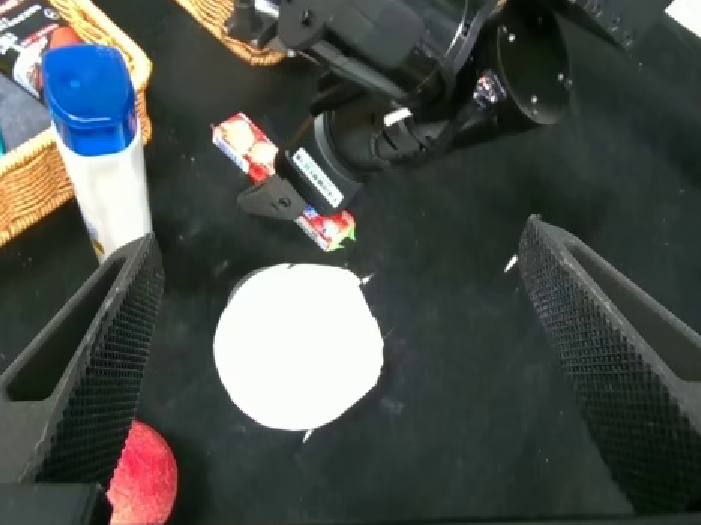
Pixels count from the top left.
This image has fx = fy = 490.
Prompt: For this image, is the surface at 427,408 less than 660 millimetres away from the camera? True or false?
Response: true

Prompt: how far away is the surface at 84,138 from the camera in this shot
[millimeters] A rough figure will do. Write numbers in words.
Response: one hundred seventy-four millimetres

Prompt: Say the depth of the surface at 379,476. [millimeters] A rough figure will do. Write numbers in words.
Response: three hundred seven millimetres

Prompt: What depth would a depth sensor at the camera report for the surface at 629,57 in millimeters? A rough figure will do. Write numbers in words.
Response: five hundred eighty-eight millimetres

